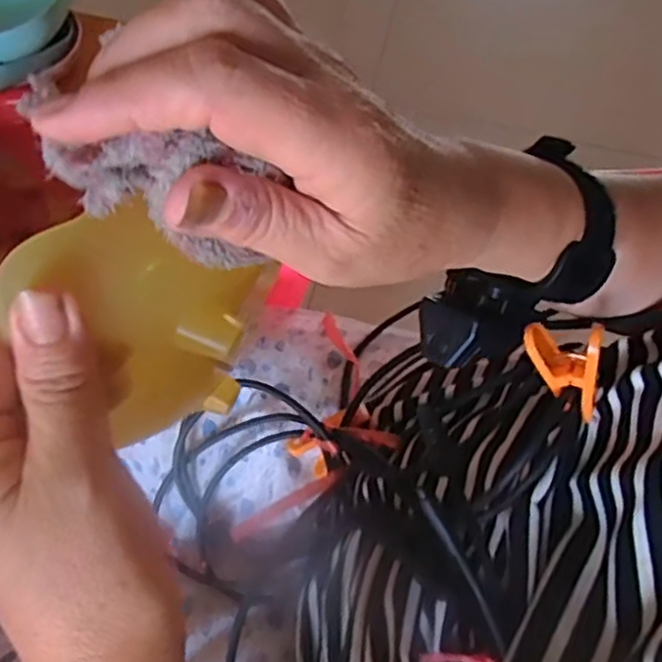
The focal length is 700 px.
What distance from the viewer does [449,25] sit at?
187.7cm

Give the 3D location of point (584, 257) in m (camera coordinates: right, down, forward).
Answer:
(0.110, -0.032, 0.306)

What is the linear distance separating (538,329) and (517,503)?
3.17 inches

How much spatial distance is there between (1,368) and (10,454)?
27 mm

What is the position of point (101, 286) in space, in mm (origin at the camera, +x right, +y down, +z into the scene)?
(-75, -15, 225)

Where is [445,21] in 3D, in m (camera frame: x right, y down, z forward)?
(0.311, -0.846, 1.865)

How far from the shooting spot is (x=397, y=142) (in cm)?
20.9

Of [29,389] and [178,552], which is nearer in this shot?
[29,389]

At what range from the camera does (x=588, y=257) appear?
0.308 meters

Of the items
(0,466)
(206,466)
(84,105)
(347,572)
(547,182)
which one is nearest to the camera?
(84,105)

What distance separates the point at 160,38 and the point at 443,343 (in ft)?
0.662

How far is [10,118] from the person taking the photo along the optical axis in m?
0.532

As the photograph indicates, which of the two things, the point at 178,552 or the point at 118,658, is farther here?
the point at 178,552

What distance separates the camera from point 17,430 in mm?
211

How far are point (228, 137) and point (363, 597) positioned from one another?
28.2 cm

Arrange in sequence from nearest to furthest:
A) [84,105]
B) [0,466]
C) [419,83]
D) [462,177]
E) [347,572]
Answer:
[84,105] < [0,466] < [462,177] < [347,572] < [419,83]

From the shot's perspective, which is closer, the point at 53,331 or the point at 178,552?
the point at 53,331

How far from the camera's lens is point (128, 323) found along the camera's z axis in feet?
0.775

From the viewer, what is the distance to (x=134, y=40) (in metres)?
0.181

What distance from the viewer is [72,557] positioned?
199mm

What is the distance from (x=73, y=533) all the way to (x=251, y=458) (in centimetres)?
27.7

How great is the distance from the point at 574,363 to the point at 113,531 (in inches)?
8.56

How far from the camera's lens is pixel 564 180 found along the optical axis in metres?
0.294
